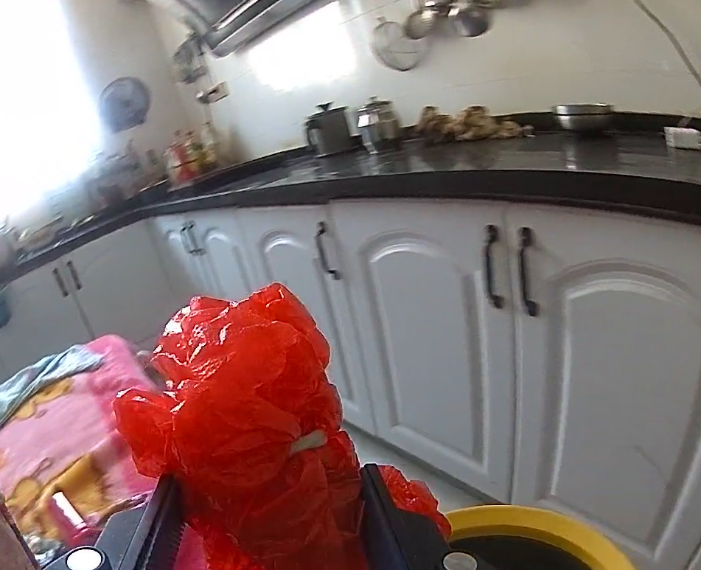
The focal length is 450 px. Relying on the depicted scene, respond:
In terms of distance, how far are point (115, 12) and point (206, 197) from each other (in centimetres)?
184.2

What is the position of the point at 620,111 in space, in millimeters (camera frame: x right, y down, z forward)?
(615, -410, 833)

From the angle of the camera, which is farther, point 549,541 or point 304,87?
point 304,87

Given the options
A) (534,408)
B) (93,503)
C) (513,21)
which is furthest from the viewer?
(513,21)

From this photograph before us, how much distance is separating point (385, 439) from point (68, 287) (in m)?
1.41

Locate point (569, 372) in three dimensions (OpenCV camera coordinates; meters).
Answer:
(0.326, 0.112, 0.602)

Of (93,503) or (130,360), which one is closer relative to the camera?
(93,503)

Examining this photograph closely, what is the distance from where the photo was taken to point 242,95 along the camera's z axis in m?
1.92

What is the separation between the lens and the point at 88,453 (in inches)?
17.42

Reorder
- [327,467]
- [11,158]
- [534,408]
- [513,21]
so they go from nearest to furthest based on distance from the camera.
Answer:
[327,467] → [534,408] → [513,21] → [11,158]

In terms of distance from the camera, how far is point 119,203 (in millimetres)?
2078

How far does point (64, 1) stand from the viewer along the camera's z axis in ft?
6.06

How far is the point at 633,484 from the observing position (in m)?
0.55

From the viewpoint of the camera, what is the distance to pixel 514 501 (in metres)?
0.78

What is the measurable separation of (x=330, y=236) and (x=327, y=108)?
712 millimetres

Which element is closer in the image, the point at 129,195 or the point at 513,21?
the point at 513,21

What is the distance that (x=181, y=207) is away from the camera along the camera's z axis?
1.45 meters

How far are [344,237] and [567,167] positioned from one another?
0.49 m

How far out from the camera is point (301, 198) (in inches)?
36.58

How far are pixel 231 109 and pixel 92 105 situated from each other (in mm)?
803

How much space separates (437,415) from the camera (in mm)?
886

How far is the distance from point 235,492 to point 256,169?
1587mm

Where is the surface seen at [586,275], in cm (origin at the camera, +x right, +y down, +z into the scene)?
(30.8, -2.4, 53.3)
